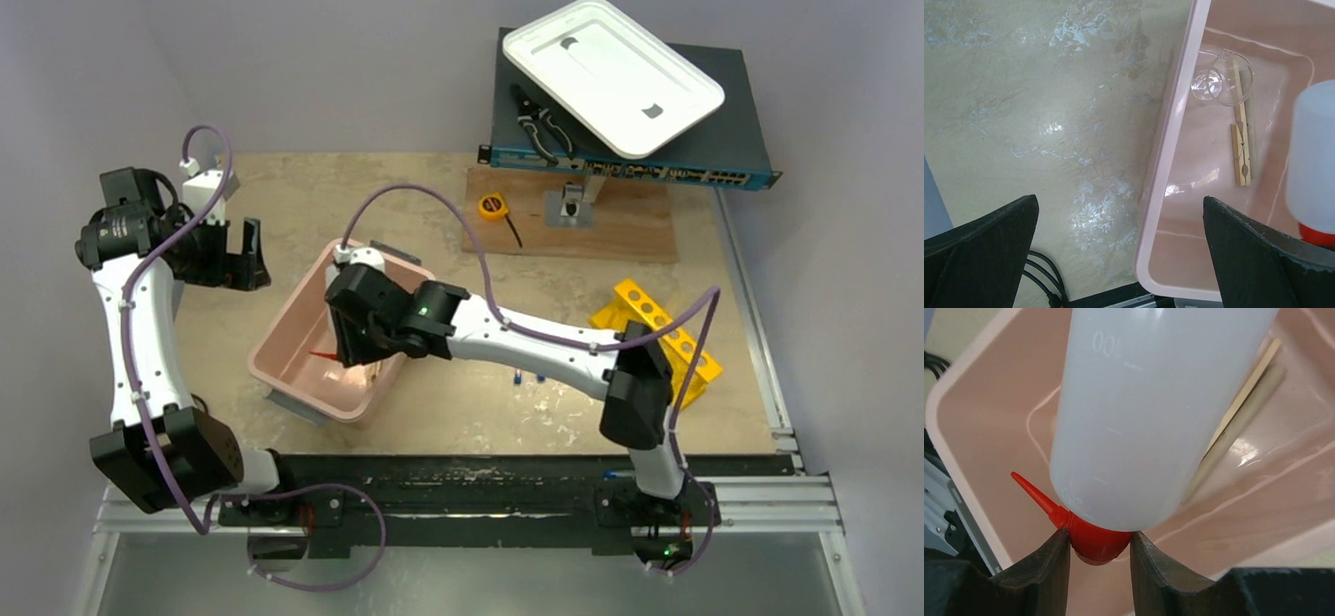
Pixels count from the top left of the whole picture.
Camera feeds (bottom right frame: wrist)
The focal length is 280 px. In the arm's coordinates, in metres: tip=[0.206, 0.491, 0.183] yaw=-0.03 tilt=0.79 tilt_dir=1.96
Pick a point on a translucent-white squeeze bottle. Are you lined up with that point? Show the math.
Translucent-white squeeze bottle: at (1149, 417)
Going straight down, the gripper lands at: (1100, 534)
Gap right in the image ≈ 0.036 m
Gap up in the image ≈ 0.052 m
Image right, in the arm's axes = (cos(yaw), sin(yaw)) = (cos(-0.03), sin(-0.03)) = (1.000, -0.030)
Image up, in the arm's axes = (-sin(yaw), cos(yaw)) = (0.030, 1.000)
Move = gap right × image right + gap up × image up = 0.036 × (1.000, -0.030) + 0.052 × (0.030, 1.000) = (0.038, 0.051) m
New position = tip + move = (0.206, 0.491) + (0.038, 0.051) = (0.244, 0.542) m
Distance to move = √(0.038² + 0.051²) = 0.064 m
Lined up (within 0.02 m)? 0.064 ≥ 0.02, so no
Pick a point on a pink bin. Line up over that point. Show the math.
Pink bin: at (959, 468)
Going straight down, the gripper lands at: (1100, 534)
Gap right in the image ≈ -0.119 m
Gap up in the image ≈ 0.032 m
Image right, in the arm's axes = (cos(yaw), sin(yaw)) = (cos(-0.03), sin(-0.03)) = (1.000, -0.030)
Image up, in the arm's axes = (-sin(yaw), cos(yaw)) = (0.030, 1.000)
Move = gap right × image right + gap up × image up = -0.119 × (1.000, -0.030) + 0.032 × (0.030, 1.000) = (-0.118, 0.036) m
New position = tip + move = (0.206, 0.491) + (-0.118, 0.036) = (0.088, 0.527) m
Distance to move = √((-0.118)² + 0.036²) = 0.123 m
Lined up to begin with (within 0.02 m)? 0.123 ≥ 0.02, so no
